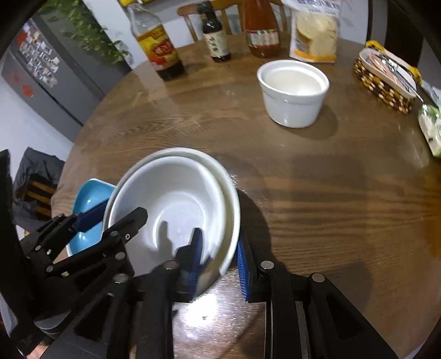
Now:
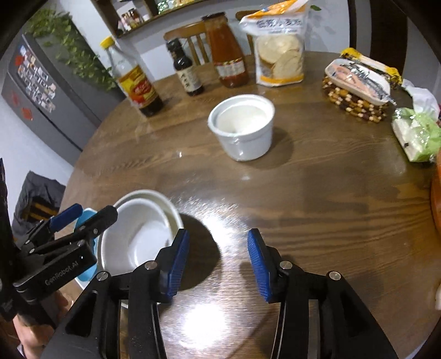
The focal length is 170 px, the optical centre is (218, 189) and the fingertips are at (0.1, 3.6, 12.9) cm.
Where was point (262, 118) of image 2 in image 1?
[313, 86]
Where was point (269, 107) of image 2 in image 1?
[322, 76]
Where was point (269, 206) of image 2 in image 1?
[319, 180]
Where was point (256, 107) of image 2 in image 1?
[307, 74]
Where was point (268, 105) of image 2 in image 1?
[320, 74]
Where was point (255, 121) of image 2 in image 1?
[304, 89]
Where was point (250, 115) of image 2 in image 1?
[299, 81]
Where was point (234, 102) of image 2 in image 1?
[282, 66]
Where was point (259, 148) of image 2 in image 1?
[307, 116]
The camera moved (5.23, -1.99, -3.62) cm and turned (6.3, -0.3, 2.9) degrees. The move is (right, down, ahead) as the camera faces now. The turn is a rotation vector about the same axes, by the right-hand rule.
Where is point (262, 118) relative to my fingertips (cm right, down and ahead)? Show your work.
In image 1: (313, 86)
Lens distortion: too large to triangulate
Estimated depth ≈ 21.8 cm
Right of the camera ≈ 6.1 cm
Down from the camera ≈ -9.9 cm
From the fingertips = (right, down, depth) - fingertips = (6.1, -9.9, 21.8) - (0.1, 3.6, 12.9) = (6.0, -13.5, 8.9) cm
Would closing now pinch that exact spot? no
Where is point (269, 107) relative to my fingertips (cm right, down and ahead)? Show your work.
In image 1: (322, 76)
Lens distortion: too large to triangulate
Estimated depth ≈ 19.5 cm
Right of the camera ≈ 6.5 cm
Down from the camera ≈ -10.5 cm
From the fingertips = (right, down, depth) - fingertips = (6.5, -10.5, 19.5) - (0.1, 3.6, 12.9) = (6.4, -14.1, 6.6) cm
Would closing now pinch that exact spot? no
